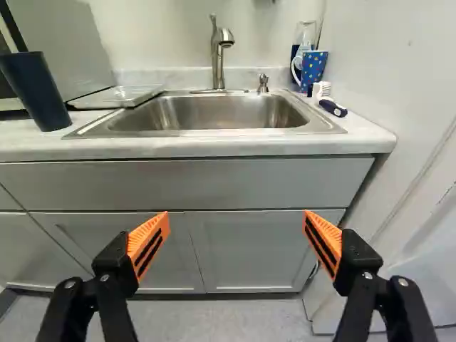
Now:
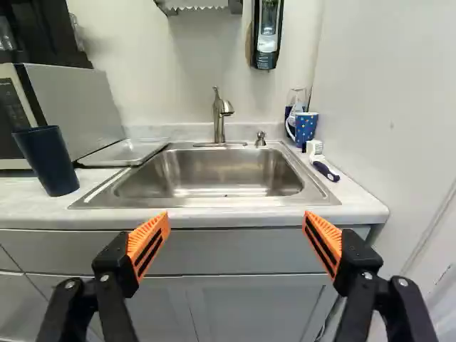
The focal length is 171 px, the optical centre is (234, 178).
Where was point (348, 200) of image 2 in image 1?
[355, 130]
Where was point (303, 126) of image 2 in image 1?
[310, 66]
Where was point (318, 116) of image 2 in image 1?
[327, 54]
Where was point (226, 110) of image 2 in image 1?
[226, 38]
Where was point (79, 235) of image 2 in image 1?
[76, 166]
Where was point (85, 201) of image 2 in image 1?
[78, 133]
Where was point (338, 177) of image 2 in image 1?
[345, 112]
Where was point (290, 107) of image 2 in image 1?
[297, 46]
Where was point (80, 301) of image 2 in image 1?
on the gripper
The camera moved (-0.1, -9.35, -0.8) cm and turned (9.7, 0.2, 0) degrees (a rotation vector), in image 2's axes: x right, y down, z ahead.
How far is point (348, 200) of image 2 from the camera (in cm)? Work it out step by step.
In image 1: (355, 130)
Lens distortion: small
Corrected for the turn = (355, 130) rotated by (-9.7, -0.2, 0) degrees = (350, 160)
Parallax in y = 160 − 200 = -40 px
Pixels from centre = 160 − 178 = -18 px
Depth = (focal length × move down − pixels from centre × move ahead) / parallax = (171 × (-9.35) − (-18) × (-0.8)) / (-40) = (-1598.85 − 14.4) / (-40) = -1613.25 / (-40) = 40.3 cm
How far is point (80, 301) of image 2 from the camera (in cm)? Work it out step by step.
In image 1: it moves with the camera, so can't triangulate
Depth by eye ≈ 10.0 cm
